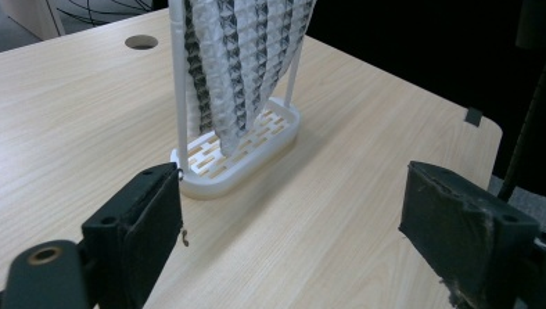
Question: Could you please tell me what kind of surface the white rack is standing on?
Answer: A light wood-grain tabletop.

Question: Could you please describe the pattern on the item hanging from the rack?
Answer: It has a checkered pattern in white, grey and black.

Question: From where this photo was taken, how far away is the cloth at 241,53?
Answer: Approx. 20.3 cm

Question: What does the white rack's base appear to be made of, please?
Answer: The base appears to be made of white plastic.

